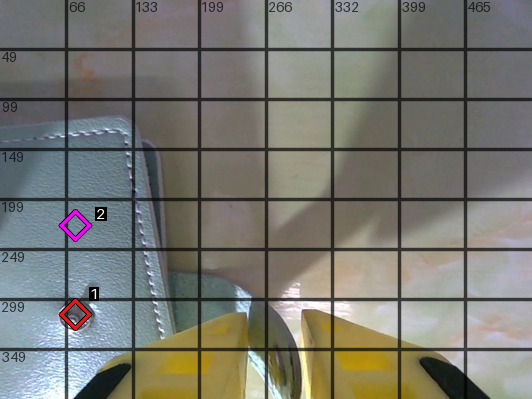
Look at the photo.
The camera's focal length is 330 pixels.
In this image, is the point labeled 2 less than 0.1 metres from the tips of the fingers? yep
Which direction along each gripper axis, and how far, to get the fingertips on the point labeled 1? left 0.056 metres / up 0.005 metres / back 0.001 metres
